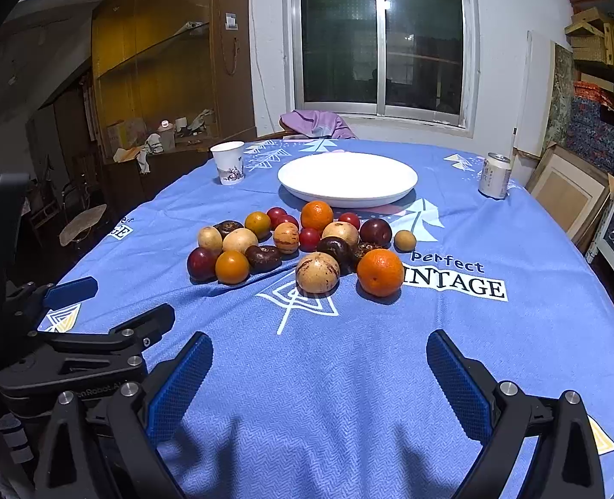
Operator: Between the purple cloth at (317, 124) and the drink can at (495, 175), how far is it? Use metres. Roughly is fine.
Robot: approx. 1.03 m
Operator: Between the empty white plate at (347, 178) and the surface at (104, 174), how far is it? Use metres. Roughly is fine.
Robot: approx. 1.84 m
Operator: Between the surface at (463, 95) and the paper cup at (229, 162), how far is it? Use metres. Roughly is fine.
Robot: approx. 1.53 m
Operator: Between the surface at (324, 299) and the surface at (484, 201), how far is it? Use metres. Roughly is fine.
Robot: approx. 0.41 m
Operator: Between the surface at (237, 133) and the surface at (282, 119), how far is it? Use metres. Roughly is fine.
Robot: approx. 0.30 m
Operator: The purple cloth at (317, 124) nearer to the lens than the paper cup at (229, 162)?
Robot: no
